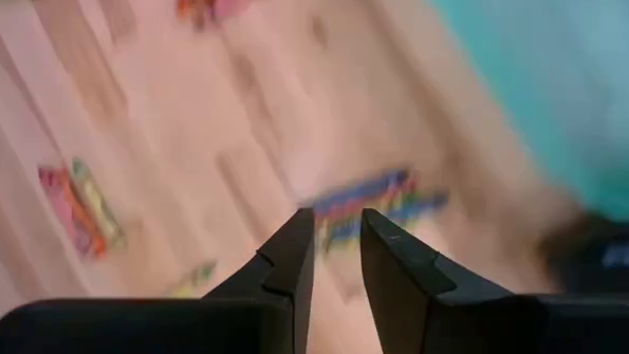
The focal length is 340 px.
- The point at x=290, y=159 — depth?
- ~0.274 m.
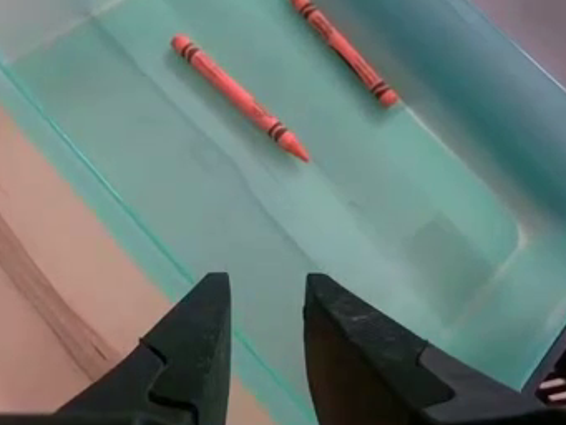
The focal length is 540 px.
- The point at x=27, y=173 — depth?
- ~0.230 m.
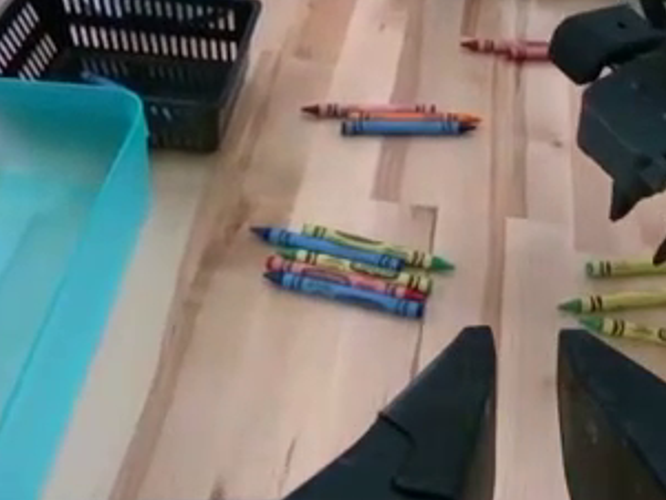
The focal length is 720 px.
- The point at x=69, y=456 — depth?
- ~0.362 m.
